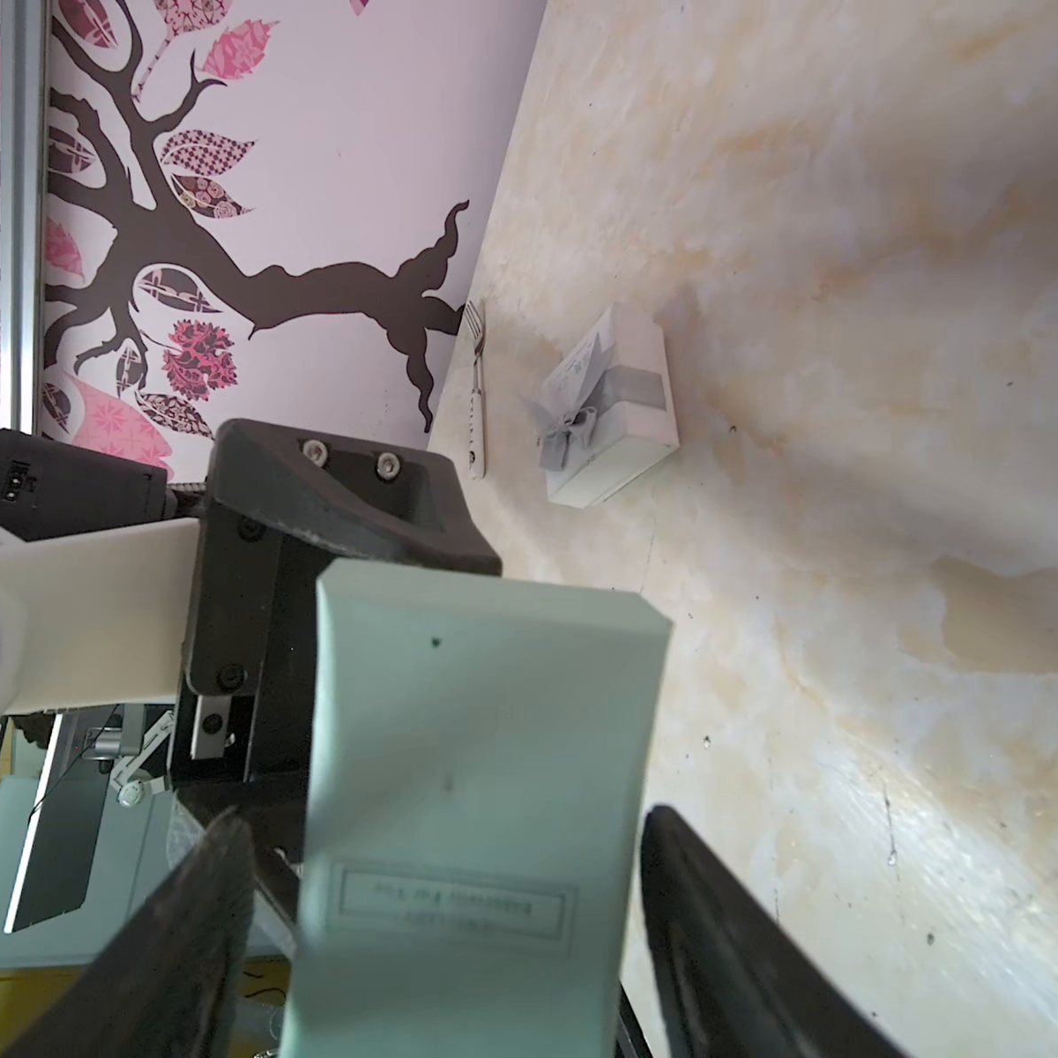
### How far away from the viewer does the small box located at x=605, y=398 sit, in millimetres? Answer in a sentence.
The depth of the small box located at x=605, y=398 is 289 mm.

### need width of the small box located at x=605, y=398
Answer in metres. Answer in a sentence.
Width-wise, the small box located at x=605, y=398 comes in at 0.070 m.

